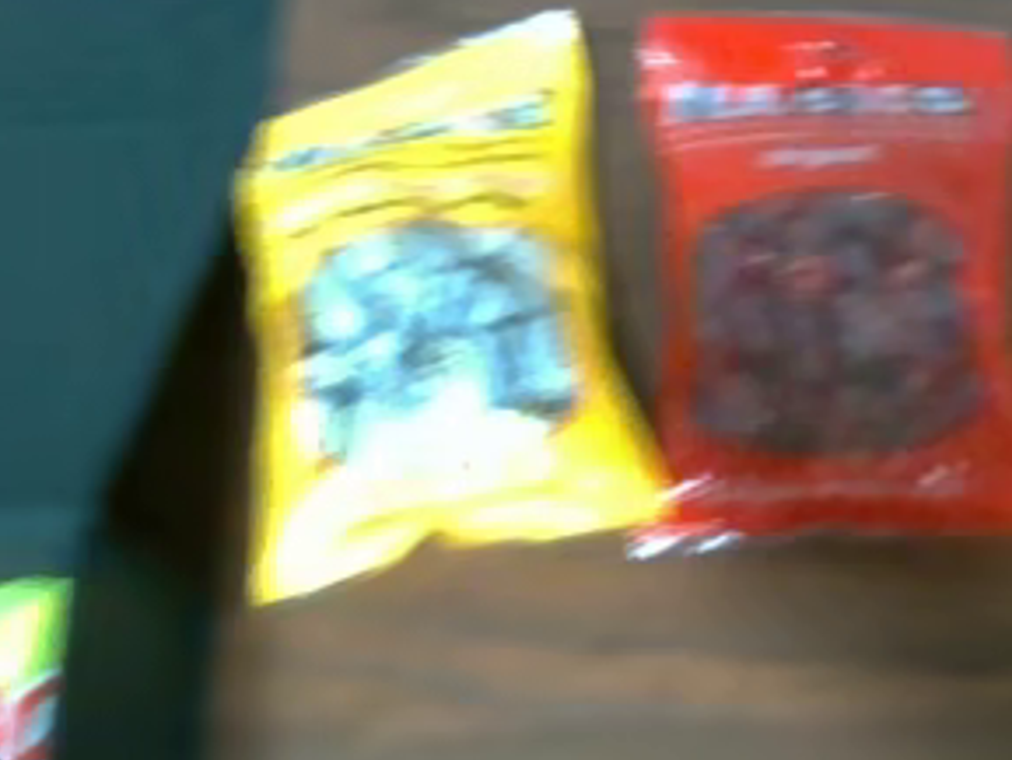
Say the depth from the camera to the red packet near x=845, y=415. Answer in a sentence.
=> The depth is 29.8 centimetres.
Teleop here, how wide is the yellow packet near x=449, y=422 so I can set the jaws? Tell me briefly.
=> Maybe 10.2 centimetres.
